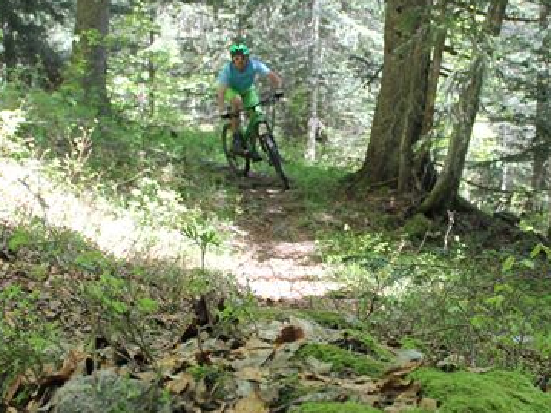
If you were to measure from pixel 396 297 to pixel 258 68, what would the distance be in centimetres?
644

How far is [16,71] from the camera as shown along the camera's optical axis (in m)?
13.7

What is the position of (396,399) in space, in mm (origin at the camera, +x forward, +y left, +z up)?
(2595, -493, -787)

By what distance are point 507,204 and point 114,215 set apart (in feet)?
26.2

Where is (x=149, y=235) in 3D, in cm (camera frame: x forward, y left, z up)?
(776, 147, -35)

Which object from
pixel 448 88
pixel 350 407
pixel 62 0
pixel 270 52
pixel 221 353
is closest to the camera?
pixel 350 407

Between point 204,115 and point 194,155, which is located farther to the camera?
point 204,115

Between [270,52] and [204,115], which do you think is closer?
[270,52]

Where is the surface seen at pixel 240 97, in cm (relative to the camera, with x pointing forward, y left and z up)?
(1221, 64, 201)

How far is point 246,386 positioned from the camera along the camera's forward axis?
2.73 m

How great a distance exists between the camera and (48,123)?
36.9 feet

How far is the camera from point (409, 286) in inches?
271

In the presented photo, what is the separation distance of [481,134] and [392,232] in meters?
16.8

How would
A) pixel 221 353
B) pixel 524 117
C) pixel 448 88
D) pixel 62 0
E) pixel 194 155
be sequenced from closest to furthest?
1. pixel 221 353
2. pixel 448 88
3. pixel 524 117
4. pixel 194 155
5. pixel 62 0

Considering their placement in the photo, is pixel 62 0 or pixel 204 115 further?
pixel 204 115

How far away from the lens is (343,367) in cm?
297

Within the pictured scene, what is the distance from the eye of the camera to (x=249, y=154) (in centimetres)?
1254

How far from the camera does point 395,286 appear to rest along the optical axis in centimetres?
701

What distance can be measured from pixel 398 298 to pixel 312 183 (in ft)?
23.6

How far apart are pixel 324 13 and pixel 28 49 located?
900 centimetres

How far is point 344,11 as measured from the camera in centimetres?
2046

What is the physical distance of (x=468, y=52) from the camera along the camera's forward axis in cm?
989

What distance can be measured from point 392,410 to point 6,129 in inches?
305
